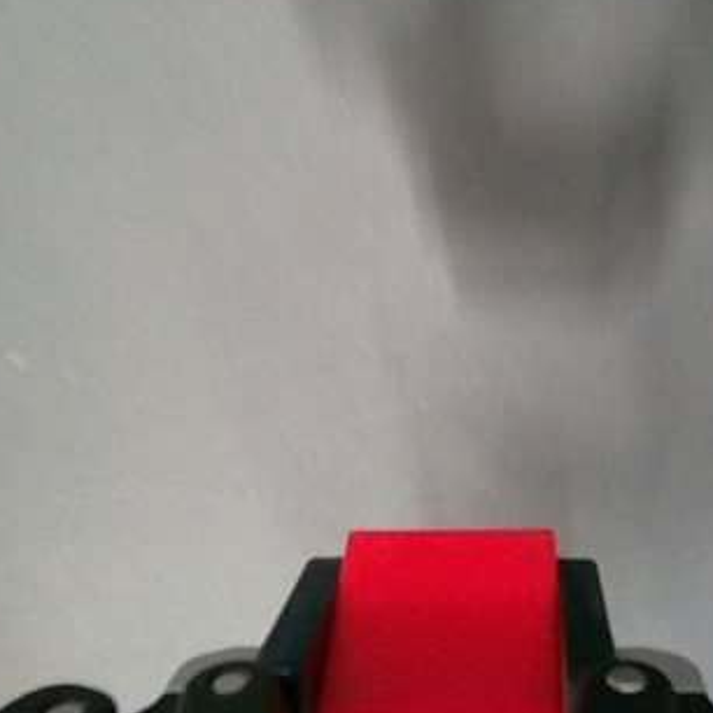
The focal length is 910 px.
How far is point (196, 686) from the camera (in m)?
0.12
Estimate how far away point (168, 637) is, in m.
0.28
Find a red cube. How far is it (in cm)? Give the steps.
Position in the image: (441, 676)
Opposite edges: (315, 681), (567, 681)
Size in the image = 567 − 315 = 252 px
Physical size ≈ 3.5 cm
Depth = focal length × physical size / size in the image = 910 × 3.5 / 252 = 12.6 cm
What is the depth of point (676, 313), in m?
0.20
